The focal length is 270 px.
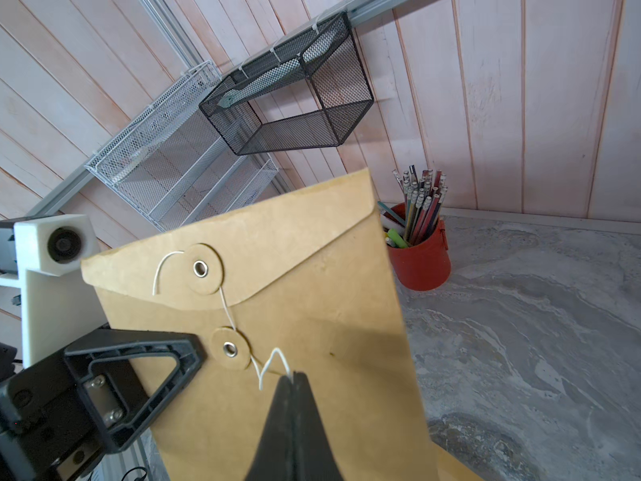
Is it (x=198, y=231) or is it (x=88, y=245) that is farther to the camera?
(x=88, y=245)

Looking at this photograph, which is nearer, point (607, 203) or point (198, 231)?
point (198, 231)

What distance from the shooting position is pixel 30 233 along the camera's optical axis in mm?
134

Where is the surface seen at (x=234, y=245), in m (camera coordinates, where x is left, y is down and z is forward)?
(0.039, 0.002, 0.117)

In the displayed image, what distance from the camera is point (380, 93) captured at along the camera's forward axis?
0.511 metres

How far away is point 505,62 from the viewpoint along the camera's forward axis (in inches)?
15.36

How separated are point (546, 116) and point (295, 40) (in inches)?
15.51

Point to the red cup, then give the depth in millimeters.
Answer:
[420,263], 445 millimeters

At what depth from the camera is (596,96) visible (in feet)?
1.211

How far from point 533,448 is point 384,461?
317mm

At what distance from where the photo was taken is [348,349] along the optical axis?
0.371 feet

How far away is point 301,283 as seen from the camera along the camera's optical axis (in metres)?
0.113

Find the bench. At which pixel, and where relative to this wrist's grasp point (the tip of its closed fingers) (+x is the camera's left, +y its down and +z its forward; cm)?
(549,333), offset (-30.5, 6.3, 28.8)

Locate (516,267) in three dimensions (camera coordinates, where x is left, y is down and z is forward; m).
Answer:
(-0.301, 0.039, 0.450)

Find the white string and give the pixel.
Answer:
[265,366]

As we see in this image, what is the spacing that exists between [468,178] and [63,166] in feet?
2.690

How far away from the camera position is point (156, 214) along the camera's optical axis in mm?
589

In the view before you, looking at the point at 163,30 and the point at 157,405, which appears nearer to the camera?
the point at 157,405

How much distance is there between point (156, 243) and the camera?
12.8cm

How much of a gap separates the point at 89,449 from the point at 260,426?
99mm
